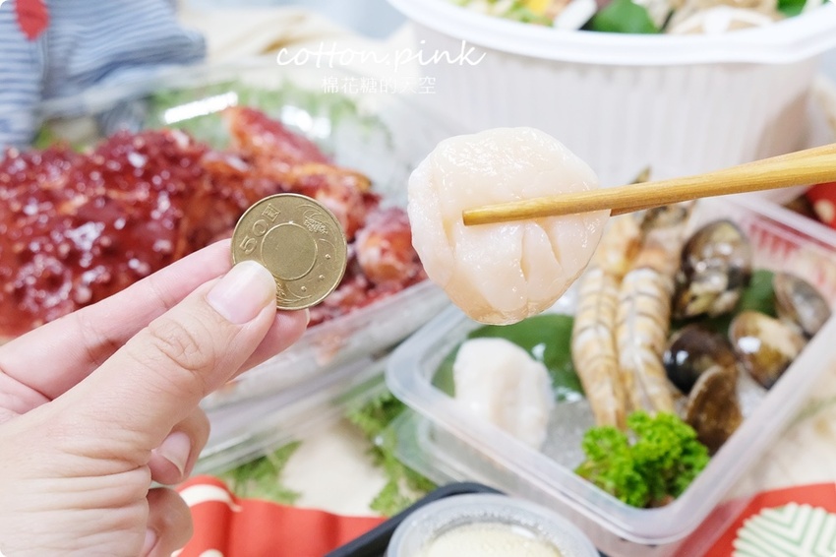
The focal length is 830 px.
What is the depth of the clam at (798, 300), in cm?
39.0
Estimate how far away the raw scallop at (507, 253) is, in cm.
21.1
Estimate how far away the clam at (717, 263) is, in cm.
40.0
